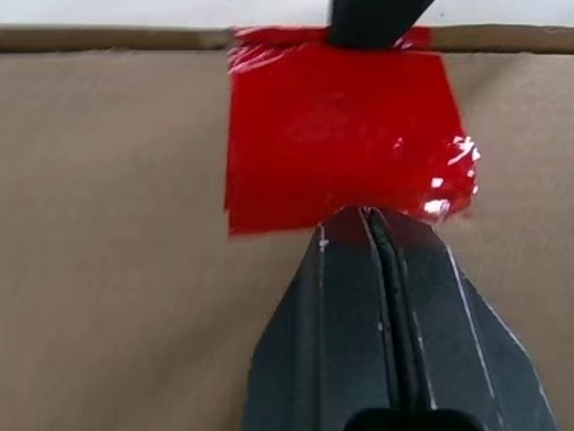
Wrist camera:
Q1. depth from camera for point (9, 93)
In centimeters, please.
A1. Estimated at 11.5 centimeters.

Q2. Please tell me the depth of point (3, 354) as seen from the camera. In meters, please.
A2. The depth is 0.091 meters.

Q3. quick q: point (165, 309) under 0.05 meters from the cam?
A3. no

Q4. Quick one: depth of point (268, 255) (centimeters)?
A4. About 9.9 centimeters from the camera.

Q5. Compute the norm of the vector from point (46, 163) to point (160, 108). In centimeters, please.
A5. Straight line: 2.3 centimeters.

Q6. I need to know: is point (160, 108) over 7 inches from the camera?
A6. no

